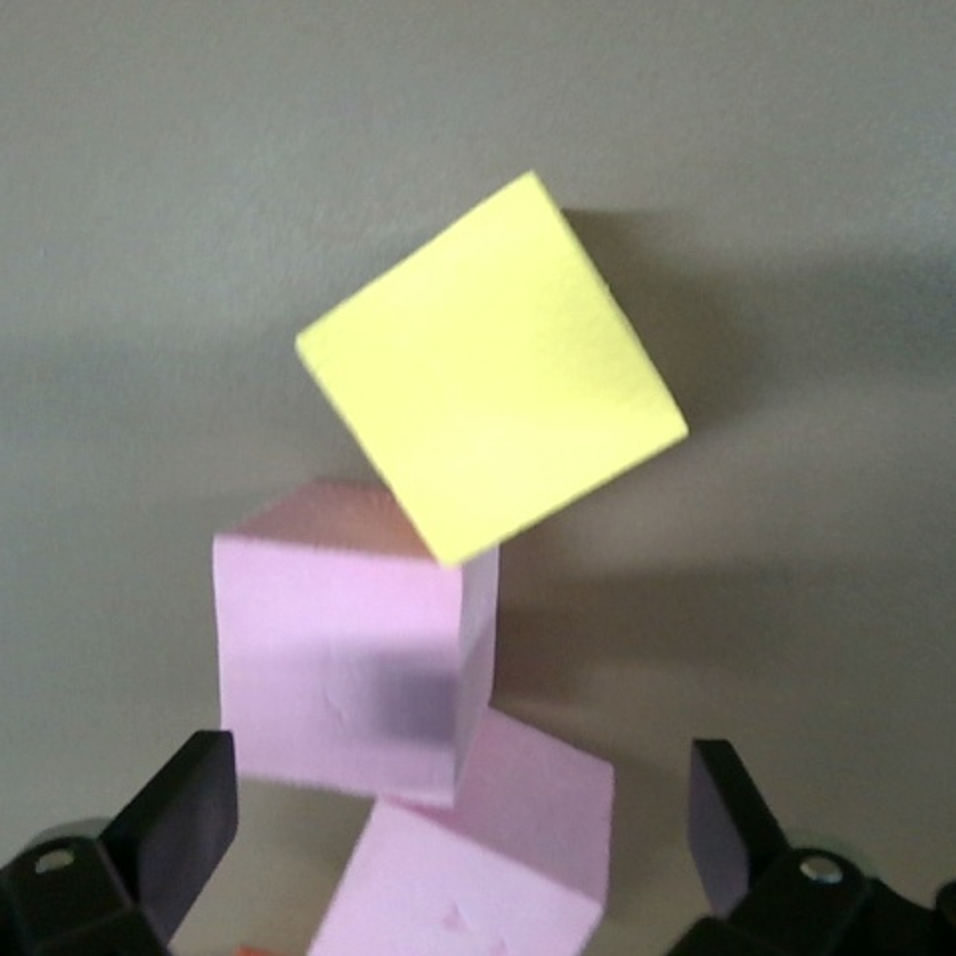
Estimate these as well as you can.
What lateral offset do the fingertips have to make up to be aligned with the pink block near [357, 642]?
0.025 metres to the left

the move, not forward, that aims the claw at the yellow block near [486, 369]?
0.005 metres to the right; 0.086 metres up

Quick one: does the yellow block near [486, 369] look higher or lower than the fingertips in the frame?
higher

